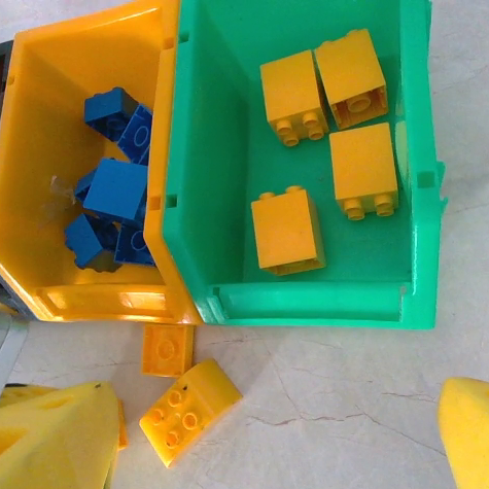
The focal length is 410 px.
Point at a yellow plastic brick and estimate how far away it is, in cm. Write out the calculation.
Position in the image: (203, 393)
Edges: (152, 443), (224, 374)
Size in pixels = sqrt((224 - 152)^2 + (443 - 374)^2) = 100 px
Actual size ≈ 5.7 cm
Depth = focal length * actual size / size in pixels = 410 * 5.7 / 100 = 23.4 cm
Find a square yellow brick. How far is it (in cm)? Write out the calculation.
Position in the image: (349, 66)
Edges: (339, 39), (366, 119)
Size in pixels = sqrt((366 - 339)^2 + (119 - 39)^2) = 84 px
Actual size ≈ 4.7 cm
Depth = focal length * actual size / size in pixels = 410 * 4.7 / 84 = 22.9 cm
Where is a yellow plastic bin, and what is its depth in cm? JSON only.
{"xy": [65, 62], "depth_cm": 26.1}
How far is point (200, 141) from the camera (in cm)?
20.6
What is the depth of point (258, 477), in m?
0.232
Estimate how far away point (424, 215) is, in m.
0.154
